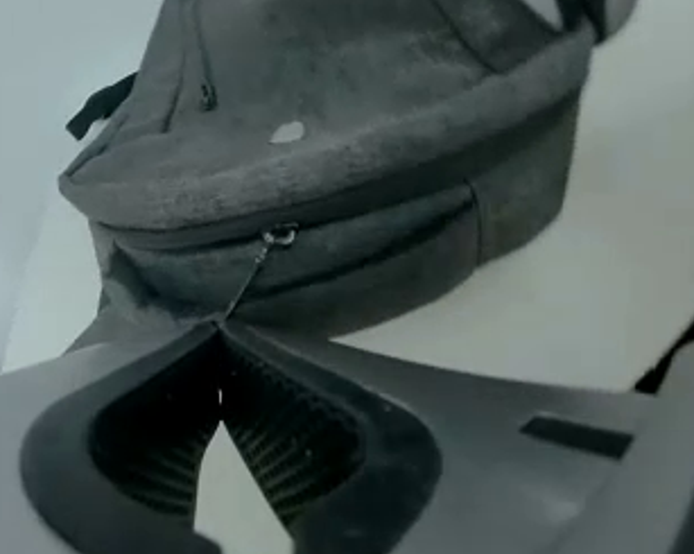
Question: Now find how far pixel column 514, row 301 is from pixel column 3, row 66. In centimeters, please.
Answer: 67.6

Question: i need the depth for pixel column 62, row 57
In centimeters, please.
Answer: 32.1

Question: How far is pixel column 71, row 317 located from pixel column 132, row 37, in centimeters?
Answer: 44.5

Question: How far apart are pixel column 68, row 263 and pixel column 87, row 64 in real space, point to point, in centimeters?
Answer: 38.4

Question: State how much farther from the camera pixel column 87, row 64 is than pixel column 71, row 317. In centimeters, please.
Answer: 15.1

Question: In this image, which is closer: pixel column 514, row 301 or pixel column 132, row 37?
Answer: pixel column 514, row 301

